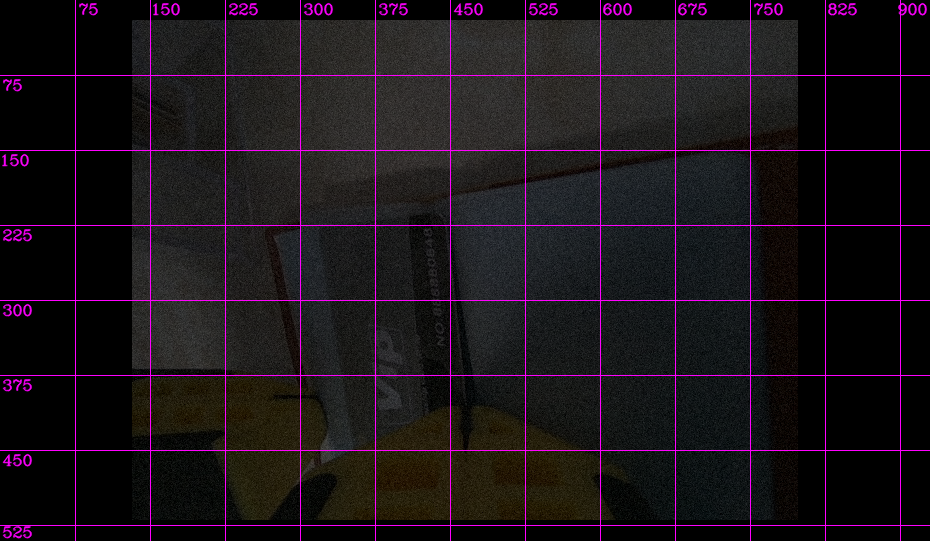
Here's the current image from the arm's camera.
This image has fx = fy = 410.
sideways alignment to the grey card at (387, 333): left: 0.8 in
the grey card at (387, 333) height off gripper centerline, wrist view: up: 0.5 in
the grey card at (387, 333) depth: 4.2 in
